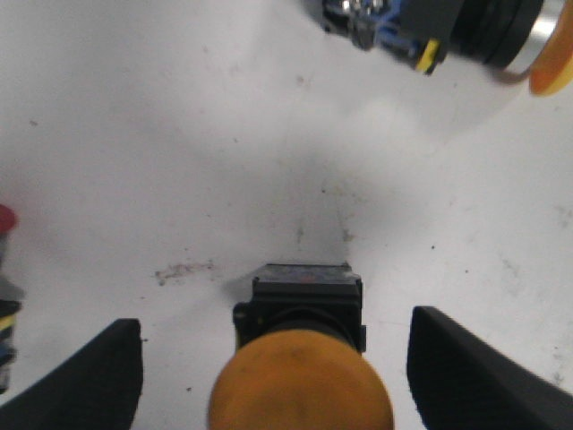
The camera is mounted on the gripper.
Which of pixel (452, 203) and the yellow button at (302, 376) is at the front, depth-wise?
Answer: yellow button at (302, 376)
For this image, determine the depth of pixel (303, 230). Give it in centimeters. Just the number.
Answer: 17.1
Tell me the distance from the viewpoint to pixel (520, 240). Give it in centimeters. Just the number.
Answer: 16.6
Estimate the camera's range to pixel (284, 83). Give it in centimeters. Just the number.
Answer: 16.5
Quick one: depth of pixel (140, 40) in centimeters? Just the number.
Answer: 16.6
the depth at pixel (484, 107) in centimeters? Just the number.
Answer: 16.0
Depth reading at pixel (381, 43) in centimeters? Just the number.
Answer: 15.9
